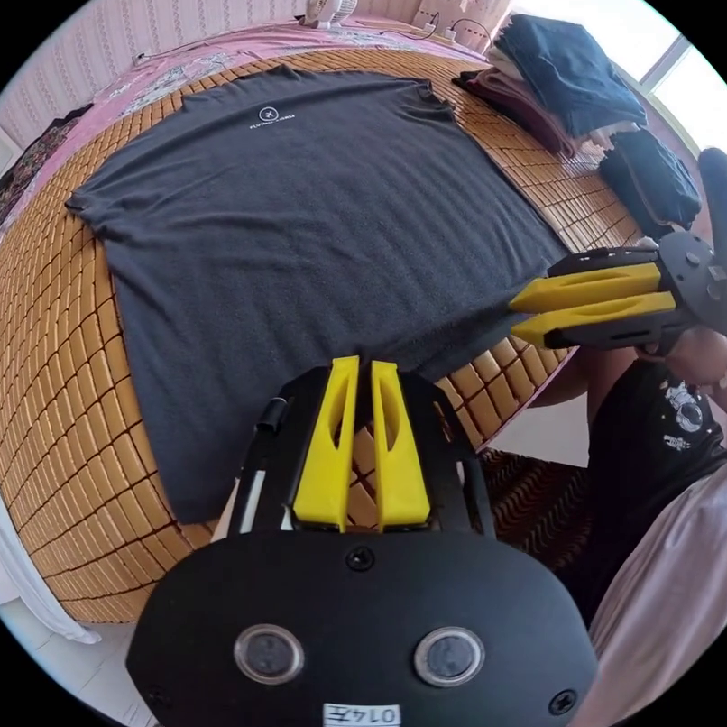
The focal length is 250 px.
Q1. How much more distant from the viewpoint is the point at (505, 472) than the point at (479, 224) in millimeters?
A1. 245 mm

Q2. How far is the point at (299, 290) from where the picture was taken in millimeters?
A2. 204 mm

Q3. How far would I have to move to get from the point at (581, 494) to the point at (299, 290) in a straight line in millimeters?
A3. 501 mm

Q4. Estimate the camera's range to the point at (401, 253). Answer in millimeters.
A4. 225 mm

